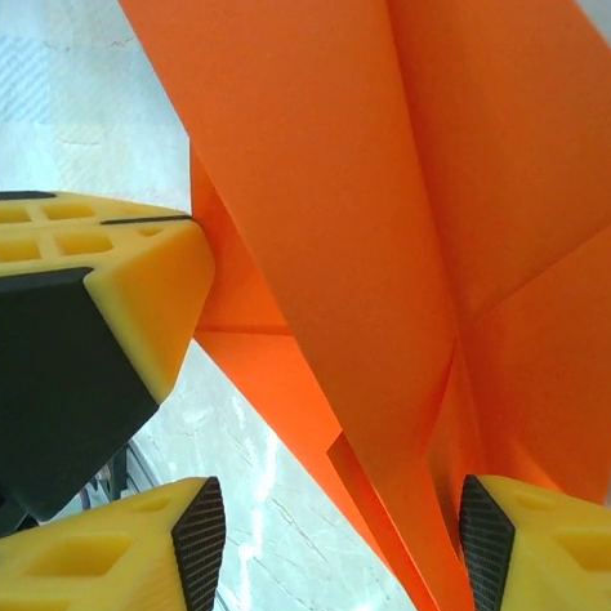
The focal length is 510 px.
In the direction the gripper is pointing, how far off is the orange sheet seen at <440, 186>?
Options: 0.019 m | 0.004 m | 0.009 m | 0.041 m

0.041 m

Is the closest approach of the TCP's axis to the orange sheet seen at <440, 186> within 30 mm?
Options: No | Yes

No

